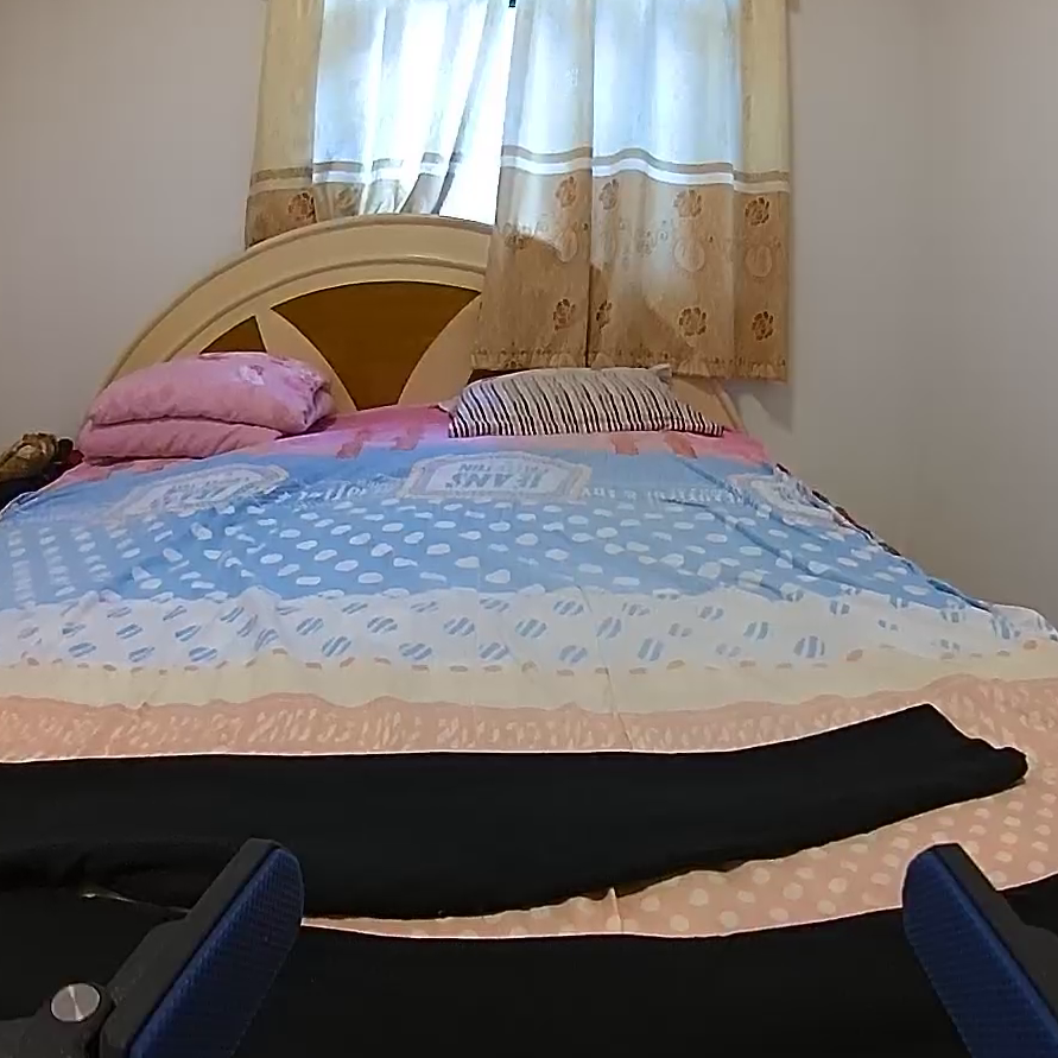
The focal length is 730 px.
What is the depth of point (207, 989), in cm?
7.5
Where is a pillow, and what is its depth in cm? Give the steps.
Location: (614, 399)
Opposite edges: (452, 402), (680, 401)
Span in the image = sqrt((680 - 452)**2 + (402 - 401)**2) = 228 px
Real span ~ 53.6 cm
Depth = focal length * real span / span in the image = 730 * 53.6 / 228 = 171.6 cm
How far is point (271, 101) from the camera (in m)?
1.441
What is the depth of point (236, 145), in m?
1.509
